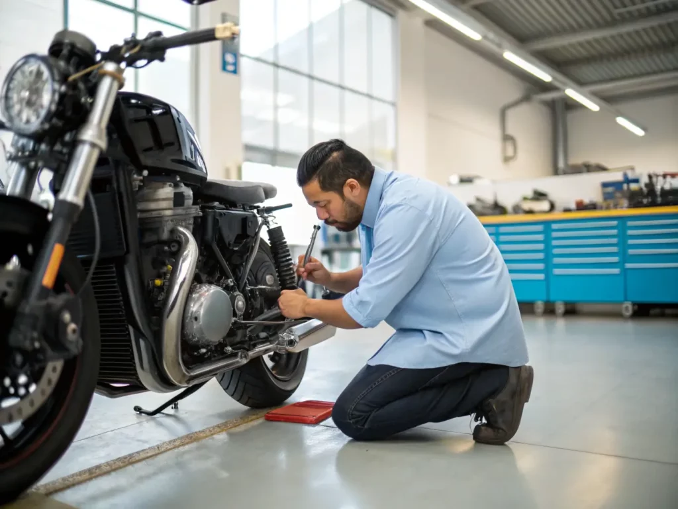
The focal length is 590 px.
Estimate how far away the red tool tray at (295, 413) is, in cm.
199.2
